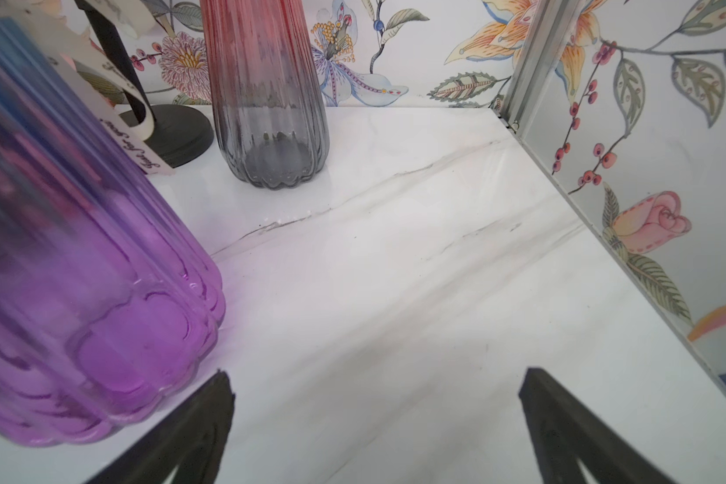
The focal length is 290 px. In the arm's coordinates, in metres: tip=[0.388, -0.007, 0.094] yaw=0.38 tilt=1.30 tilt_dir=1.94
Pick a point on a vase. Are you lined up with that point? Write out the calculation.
Vase: at (270, 121)
Where the gripper would land, going straight down: (367, 457)
Error right in the picture ≈ -0.090 m
Error up in the picture ≈ 0.195 m
Picture right, in the arm's axes = (cos(yaw), sin(yaw)) = (cos(0.38), sin(0.38)) = (0.929, 0.371)
Picture up, in the arm's axes = (-sin(yaw), cos(yaw)) = (-0.371, 0.929)
Move = error right · picture right + error up · picture up = -0.090 · (0.929, 0.371) + 0.195 · (-0.371, 0.929) = (-0.156, 0.148) m
New position = tip + move = (0.388, -0.007) + (-0.156, 0.148) = (0.232, 0.141) m
Distance to move = √((-0.156)² + 0.148²) = 0.215 m
Lined up (within 0.02 m)? 0.215 ≥ 0.02, so no
